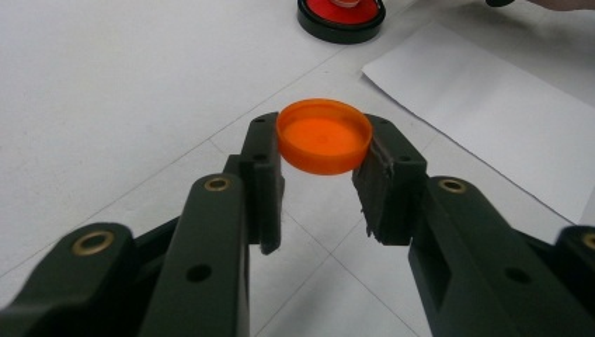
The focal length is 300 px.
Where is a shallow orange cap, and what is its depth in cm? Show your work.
Pixel: (323, 128)
Endpoints: (278, 136), (371, 136)
Size in the image = 371 - 278 = 93 px
Real size ≈ 3.1 cm
Depth = focal length * real size / size in the image = 300 * 3.1 / 93 = 10.0 cm
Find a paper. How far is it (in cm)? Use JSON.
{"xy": [519, 122], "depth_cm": 19.6}
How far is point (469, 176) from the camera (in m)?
0.171
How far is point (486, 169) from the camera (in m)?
0.174
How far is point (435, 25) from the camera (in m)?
0.248
